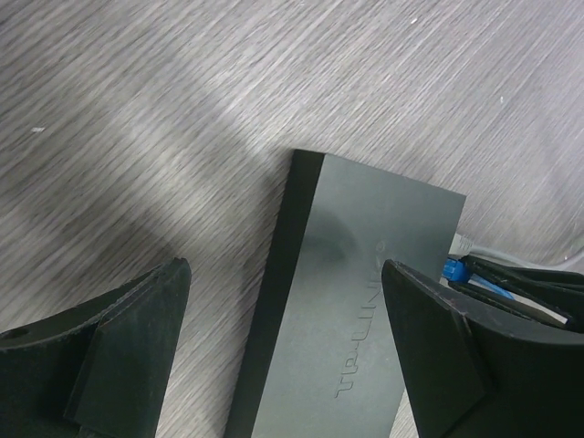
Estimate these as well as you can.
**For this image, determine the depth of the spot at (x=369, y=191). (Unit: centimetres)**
16.0 centimetres

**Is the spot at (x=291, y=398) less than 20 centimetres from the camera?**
yes

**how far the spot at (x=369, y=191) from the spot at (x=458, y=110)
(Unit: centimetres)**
9.8 centimetres

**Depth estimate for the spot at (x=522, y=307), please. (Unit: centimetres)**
20.8 centimetres

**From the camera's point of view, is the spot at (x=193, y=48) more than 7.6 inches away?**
no

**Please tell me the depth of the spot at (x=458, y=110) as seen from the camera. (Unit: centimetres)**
21.2 centimetres

